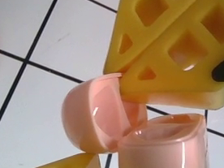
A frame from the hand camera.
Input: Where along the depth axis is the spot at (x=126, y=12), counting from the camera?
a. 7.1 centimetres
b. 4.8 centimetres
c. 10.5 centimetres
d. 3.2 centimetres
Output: c.
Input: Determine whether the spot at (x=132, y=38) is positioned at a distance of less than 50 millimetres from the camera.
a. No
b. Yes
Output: a.
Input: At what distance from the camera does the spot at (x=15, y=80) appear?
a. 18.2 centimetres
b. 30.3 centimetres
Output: b.
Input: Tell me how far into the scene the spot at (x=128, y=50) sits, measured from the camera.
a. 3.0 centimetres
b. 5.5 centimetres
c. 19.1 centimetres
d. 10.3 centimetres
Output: d.
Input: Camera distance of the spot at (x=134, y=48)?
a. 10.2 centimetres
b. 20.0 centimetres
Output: a.
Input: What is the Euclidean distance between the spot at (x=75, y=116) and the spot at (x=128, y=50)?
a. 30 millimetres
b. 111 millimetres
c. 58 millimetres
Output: a.
